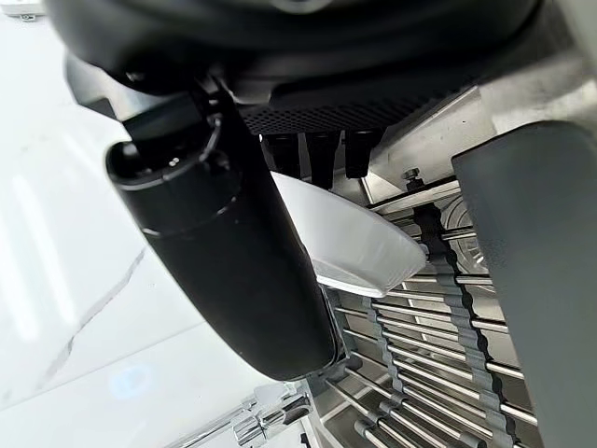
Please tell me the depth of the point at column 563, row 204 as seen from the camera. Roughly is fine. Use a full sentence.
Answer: The point at column 563, row 204 has a depth from the camera of 6 centimetres.
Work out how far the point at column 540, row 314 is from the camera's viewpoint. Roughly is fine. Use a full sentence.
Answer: The z-distance from the camera to the point at column 540, row 314 is 7 centimetres.
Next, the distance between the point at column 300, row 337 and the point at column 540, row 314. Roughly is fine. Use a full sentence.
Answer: The distance of the point at column 300, row 337 from the point at column 540, row 314 is about 6 centimetres.
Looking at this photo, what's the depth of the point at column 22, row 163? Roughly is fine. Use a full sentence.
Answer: The picture puts the point at column 22, row 163 at a depth of 43 centimetres.
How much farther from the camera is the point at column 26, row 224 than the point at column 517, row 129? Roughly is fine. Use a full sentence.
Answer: The front-to-back separation from the point at column 517, row 129 back to the point at column 26, row 224 is 35 centimetres.
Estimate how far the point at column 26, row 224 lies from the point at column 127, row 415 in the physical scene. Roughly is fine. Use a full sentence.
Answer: The distance from the point at column 127, row 415 to the point at column 26, row 224 is 33 centimetres.
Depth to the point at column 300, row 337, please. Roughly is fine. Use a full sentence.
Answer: The z-distance from the camera to the point at column 300, row 337 is 8 centimetres.
